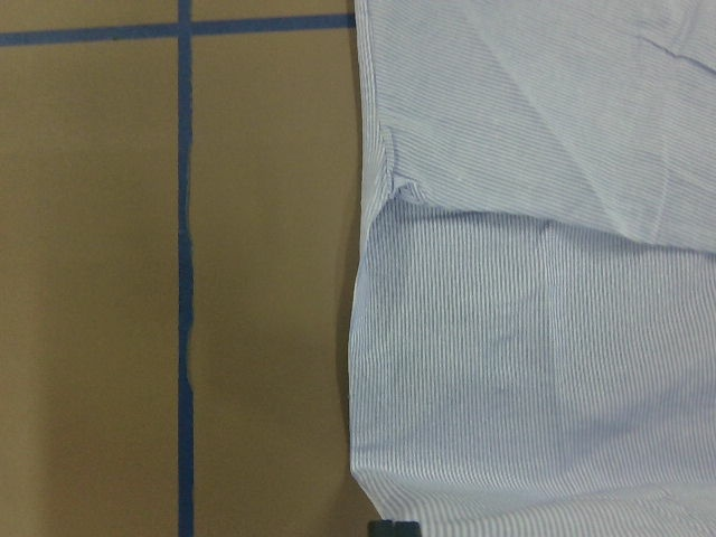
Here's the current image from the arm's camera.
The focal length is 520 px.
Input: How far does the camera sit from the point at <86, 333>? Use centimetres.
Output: approx. 33.4 cm
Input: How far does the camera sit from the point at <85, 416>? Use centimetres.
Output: approx. 33.4 cm
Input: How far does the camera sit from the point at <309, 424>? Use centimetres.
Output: approx. 32.9 cm
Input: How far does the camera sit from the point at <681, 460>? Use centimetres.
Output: approx. 31.1 cm
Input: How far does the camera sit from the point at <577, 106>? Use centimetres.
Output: approx. 33.1 cm
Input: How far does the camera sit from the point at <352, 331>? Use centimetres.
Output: approx. 32.4 cm
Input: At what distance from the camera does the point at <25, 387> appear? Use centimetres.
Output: approx. 33.5 cm
